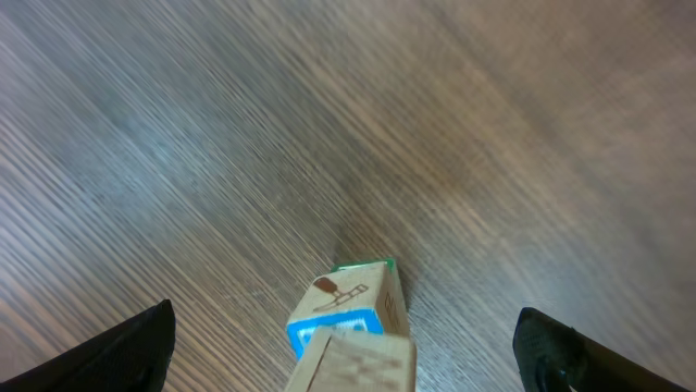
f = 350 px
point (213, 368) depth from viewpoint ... 7.9 inches
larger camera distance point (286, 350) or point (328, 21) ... point (286, 350)
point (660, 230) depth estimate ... 5.1 inches
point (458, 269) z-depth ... 6.0 inches
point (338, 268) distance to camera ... 6.3 inches
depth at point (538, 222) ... 5.5 inches
